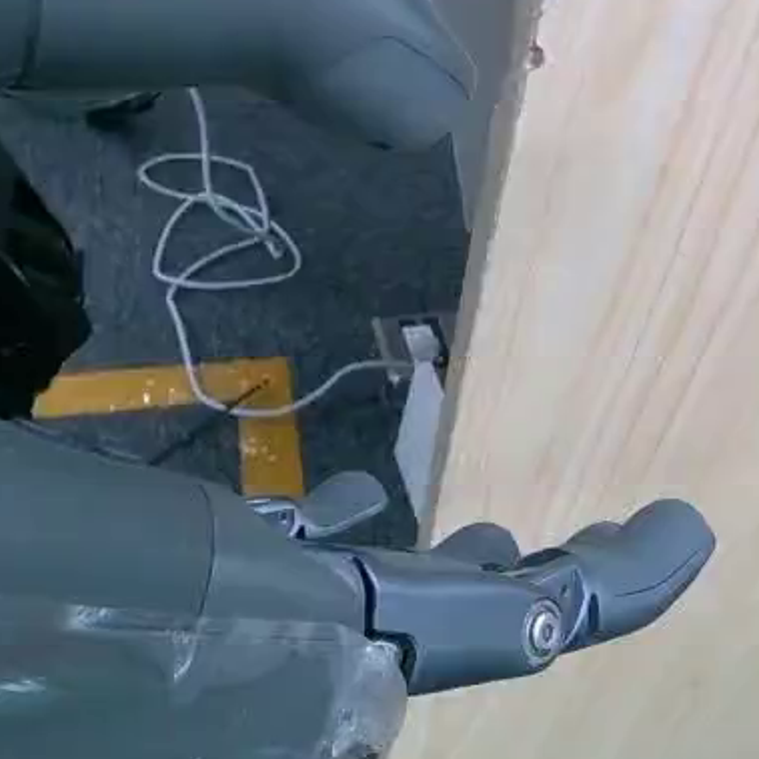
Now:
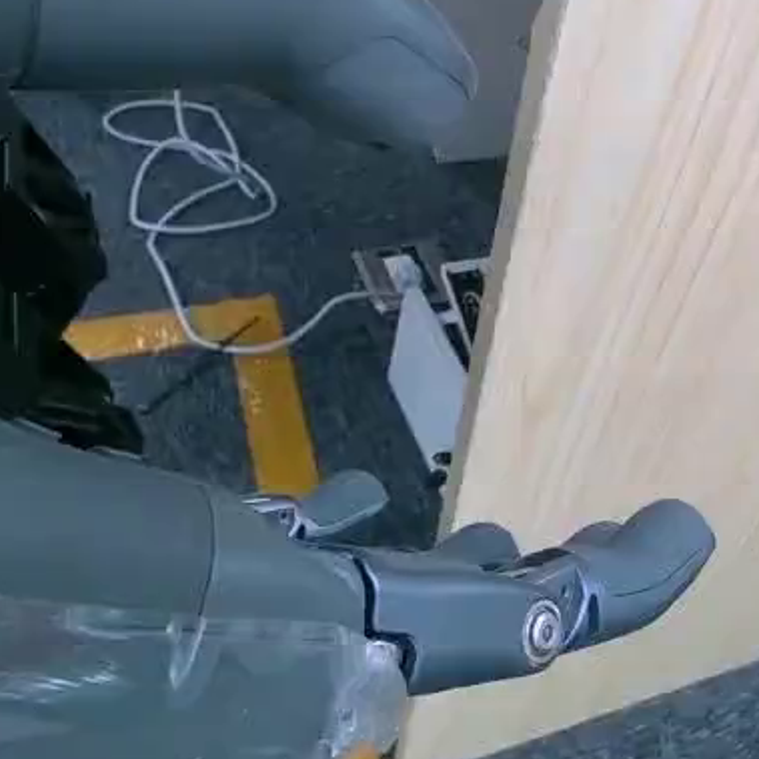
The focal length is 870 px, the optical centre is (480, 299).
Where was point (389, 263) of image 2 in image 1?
[408, 332]
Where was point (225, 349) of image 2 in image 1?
[231, 411]
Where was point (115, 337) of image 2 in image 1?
[120, 391]
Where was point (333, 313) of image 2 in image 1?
[345, 380]
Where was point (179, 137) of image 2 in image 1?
[211, 191]
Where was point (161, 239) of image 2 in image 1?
[180, 293]
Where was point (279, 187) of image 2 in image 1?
[305, 248]
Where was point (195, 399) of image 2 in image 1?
[194, 460]
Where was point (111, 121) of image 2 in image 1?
[146, 171]
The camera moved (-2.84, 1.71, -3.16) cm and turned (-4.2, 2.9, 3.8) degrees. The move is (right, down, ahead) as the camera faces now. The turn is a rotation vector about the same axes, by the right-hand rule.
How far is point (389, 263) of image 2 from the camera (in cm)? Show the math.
In image 1: (408, 332)
Lens distortion: small
With the camera's turn undone = (408, 332) rotated by (4.2, -2.9, -3.8) degrees = (364, 274)
Parallax in x = 364 - 389 = -25 px
Pixels from centre = 364 - 480 = -116 px
Depth = (focal length * move right - pixels from centre * move ahead) / parallax = (870 * (-2.84) - (-116) * (-3.16)) / (-25) = (-2470.8 - 366.56) / (-25) = -2837.36 / (-25) = 113.5 cm
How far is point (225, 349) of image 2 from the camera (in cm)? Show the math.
In image 1: (231, 411)
Lens distortion: small
With the camera's turn undone = (231, 411) rotated by (4.2, -2.9, -3.8) degrees = (191, 366)
Parallax in x = 191 - 225 = -34 px
Pixels from centre = 191 - 480 = -289 px
Depth = (focal length * move right - pixels from centre * move ahead) / parallax = (870 * (-2.84) - (-289) * (-3.16)) / (-34) = (-2470.8 - 913.24) / (-34) = -3384.04 / (-34) = 99.5 cm
